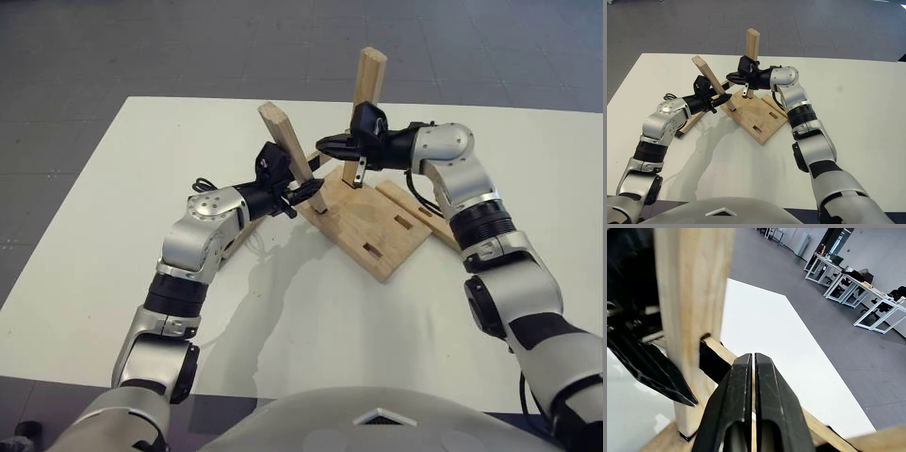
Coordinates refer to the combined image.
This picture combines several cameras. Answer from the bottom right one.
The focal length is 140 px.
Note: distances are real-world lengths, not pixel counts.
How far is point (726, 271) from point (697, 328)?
0.039 metres

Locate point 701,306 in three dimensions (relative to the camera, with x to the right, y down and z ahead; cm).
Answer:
(-3.2, -2.5, 8.4)

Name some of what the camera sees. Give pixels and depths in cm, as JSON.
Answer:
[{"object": "upright leg", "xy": [693, 298], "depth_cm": 7.7}, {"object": "crossbar", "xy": [722, 351], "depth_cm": 9.5}]

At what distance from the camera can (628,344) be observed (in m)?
0.099

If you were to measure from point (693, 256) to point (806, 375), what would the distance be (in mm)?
330

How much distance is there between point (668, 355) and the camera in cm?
10.0

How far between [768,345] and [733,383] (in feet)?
0.995

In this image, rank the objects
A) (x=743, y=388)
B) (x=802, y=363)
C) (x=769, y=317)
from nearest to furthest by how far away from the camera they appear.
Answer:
(x=743, y=388), (x=802, y=363), (x=769, y=317)

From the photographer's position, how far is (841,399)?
1.056 feet

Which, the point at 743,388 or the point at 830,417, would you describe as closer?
the point at 743,388

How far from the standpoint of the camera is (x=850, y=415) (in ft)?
0.983

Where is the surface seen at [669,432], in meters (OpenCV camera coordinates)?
(-0.099, 0.098, 0.165)

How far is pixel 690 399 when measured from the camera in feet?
0.333

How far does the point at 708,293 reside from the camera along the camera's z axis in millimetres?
84

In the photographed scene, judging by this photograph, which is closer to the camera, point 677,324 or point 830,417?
point 677,324

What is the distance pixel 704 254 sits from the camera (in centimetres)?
7.0

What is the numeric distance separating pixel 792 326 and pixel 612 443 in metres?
0.475

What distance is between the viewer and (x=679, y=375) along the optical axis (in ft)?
0.327
